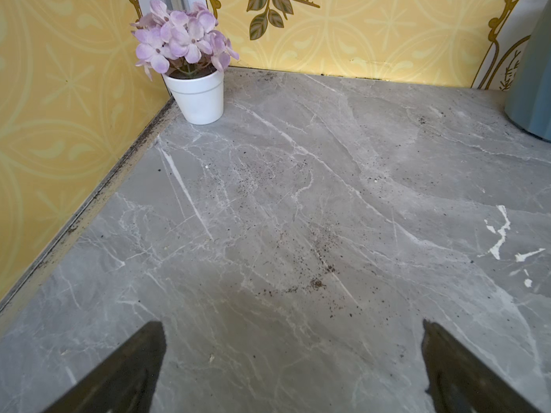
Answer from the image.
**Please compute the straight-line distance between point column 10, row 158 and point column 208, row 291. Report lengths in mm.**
Close to 209 millimeters.

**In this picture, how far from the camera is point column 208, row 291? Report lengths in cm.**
Point column 208, row 291 sits about 20 centimeters away.

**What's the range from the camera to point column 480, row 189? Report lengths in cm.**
Depth: 25 centimeters.

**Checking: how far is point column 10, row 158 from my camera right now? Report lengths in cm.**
About 24 centimeters.

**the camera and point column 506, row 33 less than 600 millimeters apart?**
Yes

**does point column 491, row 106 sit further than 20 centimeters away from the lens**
Yes

